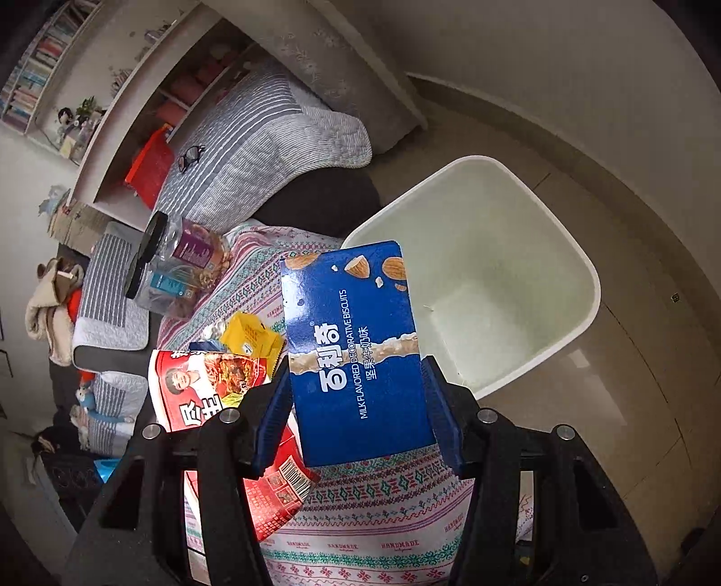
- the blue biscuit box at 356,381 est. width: 5.2 centimeters.
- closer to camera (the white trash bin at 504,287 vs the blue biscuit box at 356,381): The blue biscuit box.
